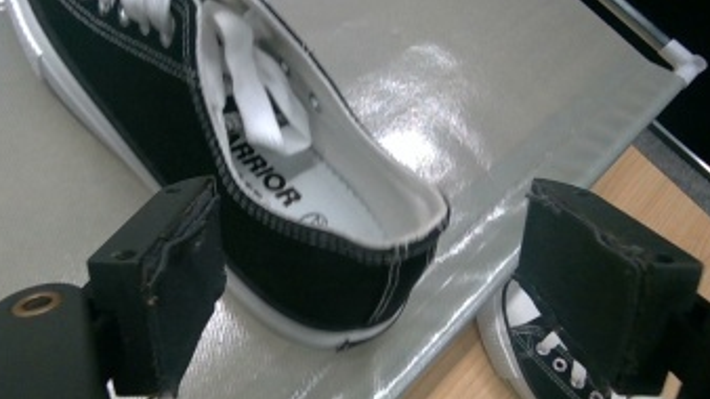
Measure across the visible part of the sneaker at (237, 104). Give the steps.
True size ≈ 7.4 cm
Edges: (151, 182), (303, 47)
Size in the image = √((303 − 151)² + (182 − 47)²) = 203 px
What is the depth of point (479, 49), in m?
0.276
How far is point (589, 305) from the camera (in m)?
0.084
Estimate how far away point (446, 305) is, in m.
0.196
